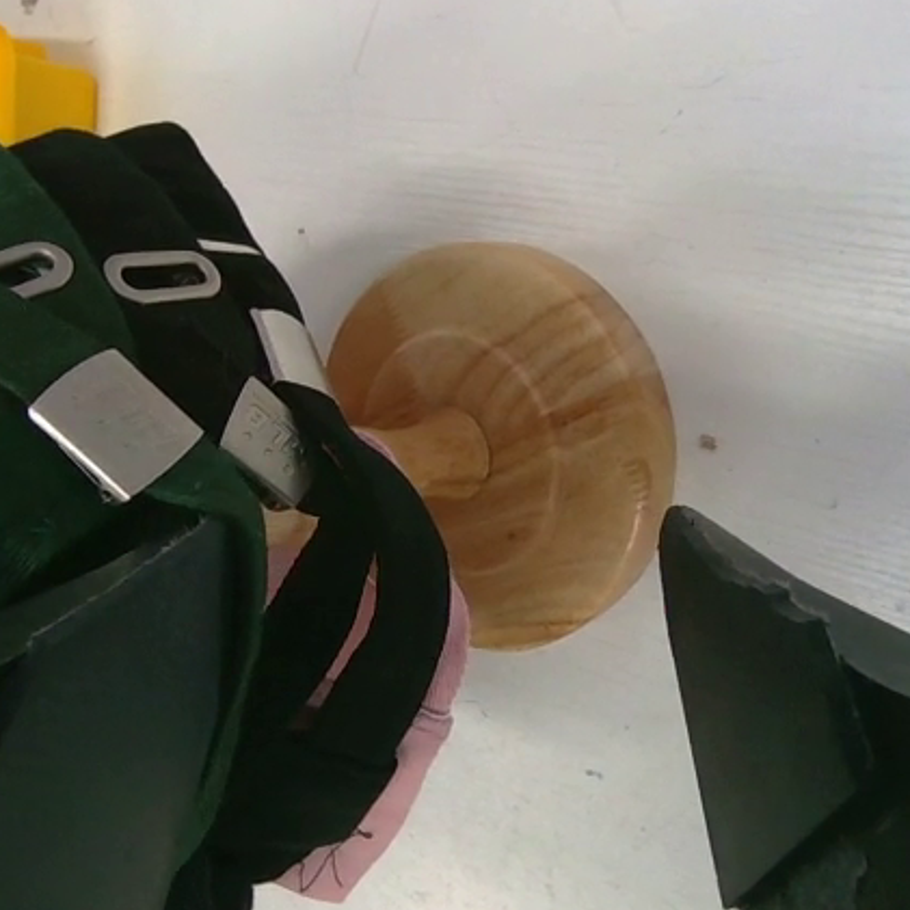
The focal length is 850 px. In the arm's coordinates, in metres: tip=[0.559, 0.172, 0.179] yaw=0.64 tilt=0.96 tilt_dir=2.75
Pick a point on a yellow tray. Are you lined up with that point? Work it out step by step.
Yellow tray: pixel (31, 91)
Spot straight below the gripper: (753, 439)
Error right in the picture: about -0.358 m
Error up in the picture: about 0.154 m
Picture right, in the arm's axes = (cos(yaw), sin(yaw)) = (cos(0.64), sin(0.64)) = (0.802, 0.597)
Picture up, in the arm's axes = (-sin(yaw), cos(yaw)) = (-0.597, 0.802)
Move = error right * picture right + error up * picture up = -0.358 * (0.802, 0.597) + 0.154 * (-0.597, 0.802) = (-0.379, -0.090) m
Goal = tip + move = (0.559, 0.172) + (-0.379, -0.090) = (0.180, 0.082) m
Distance to move = sqrt((-0.379)^2 + (-0.090)^2) = 0.390 m
Lined up (within 0.02 m)? 0.390 >= 0.02, so no
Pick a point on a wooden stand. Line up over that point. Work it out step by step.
Wooden stand: pixel (506, 381)
Spot straight below the gripper: (753, 439)
Error right in the picture: about -0.080 m
Error up in the picture: about 0.017 m
Picture right, in the arm's axes = (cos(yaw), sin(yaw)) = (cos(0.64), sin(0.64)) = (0.802, 0.597)
Picture up, in the arm's axes = (-sin(yaw), cos(yaw)) = (-0.597, 0.802)
Move = error right * picture right + error up * picture up = -0.080 * (0.802, 0.597) + 0.017 * (-0.597, 0.802) = (-0.074, -0.034) m
Goal = tip + move = (0.559, 0.172) + (-0.074, -0.034) = (0.485, 0.138) m
Distance to move = sqrt((-0.074)^2 + (-0.034)^2) = 0.081 m
Lined up before moving (within 0.02 m)? 0.081 >= 0.02, so no
